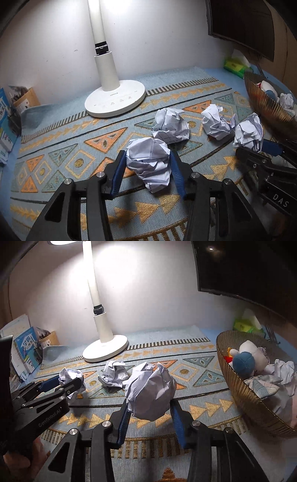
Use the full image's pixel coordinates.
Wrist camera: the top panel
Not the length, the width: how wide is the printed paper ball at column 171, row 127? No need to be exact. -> ~5 cm
